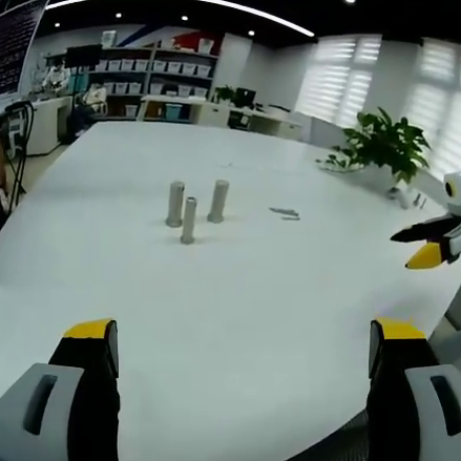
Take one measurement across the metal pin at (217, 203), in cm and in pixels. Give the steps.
True span: about 6.9 cm
Endpoints: (214, 223), (221, 180)
Span in pixels = sqrt((221 - 214)^2 + (223 - 180)^2) = 44 px
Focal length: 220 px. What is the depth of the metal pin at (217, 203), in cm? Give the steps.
Distance = focal length * true span / span in pixels = 220 * 6.9 / 44 = 34.5 cm
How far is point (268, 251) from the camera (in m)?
0.318
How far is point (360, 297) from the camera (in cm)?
27.3
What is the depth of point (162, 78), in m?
3.952
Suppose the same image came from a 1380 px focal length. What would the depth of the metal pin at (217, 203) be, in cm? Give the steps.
Distance = focal length * true span / span in pixels = 1380 * 6.9 / 44 = 216.4 cm
